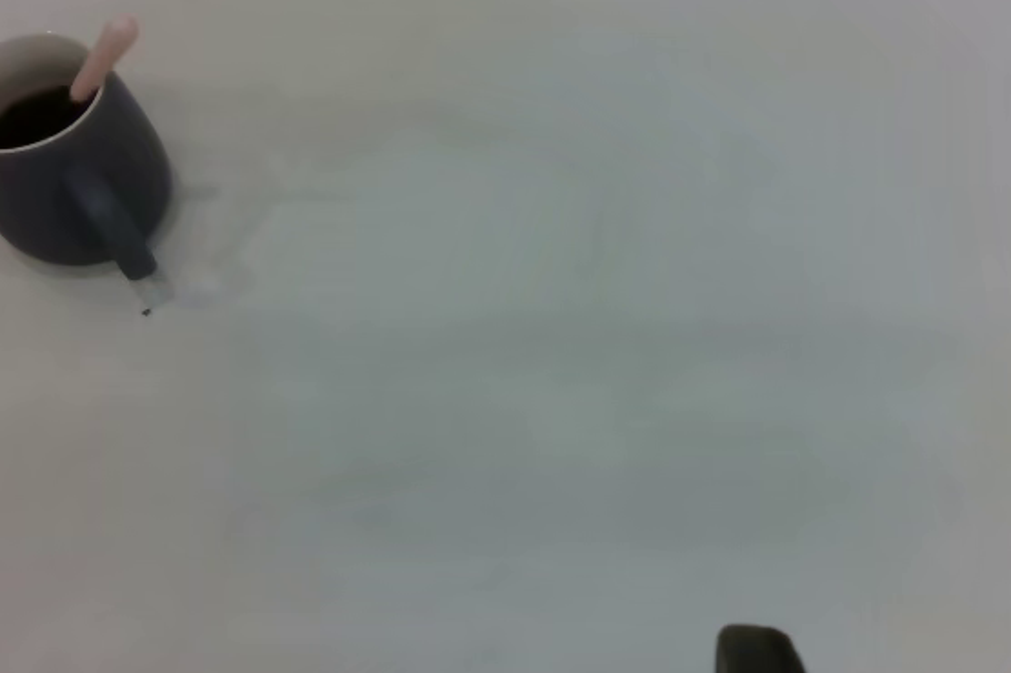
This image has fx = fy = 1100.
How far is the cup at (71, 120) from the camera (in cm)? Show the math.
Real span: about 10.4 cm
Edges: (71, 40), (71, 264)
Span in pixels = 264 - 40 = 224 px
Distance = focal length * real span / span in pixels = 1100 * 10.4 / 224 = 51.1 cm
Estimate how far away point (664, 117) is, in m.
0.599
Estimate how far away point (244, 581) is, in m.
0.479
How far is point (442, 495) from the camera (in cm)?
49.7
